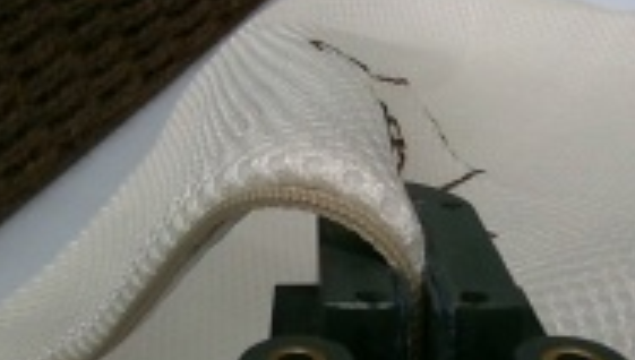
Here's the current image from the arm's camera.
Next, the distance between the spot at (144, 22) and the spot at (626, 341). (in inches) Format: JSON
Answer: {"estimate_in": 9}
How far does the spot at (626, 341) lie from the point of view of this shot in inches? Format: JSON
Answer: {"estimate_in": 8}
Give me the range from the camera to the spot at (79, 25). (in inches) Format: JSON
Answer: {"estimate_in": 12}
ok so the spot at (589, 293) and the spot at (127, 212), which one is further away from the camera in this shot
Format: JSON
Answer: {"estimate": "spot at (127, 212)"}
Between the spot at (382, 69) and the spot at (388, 348), which is at greater depth? Format: JSON
Answer: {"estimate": "spot at (382, 69)"}
How far away does the spot at (144, 22) sit from the point where this was shot in inches? Format: JSON
Answer: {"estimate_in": 13}
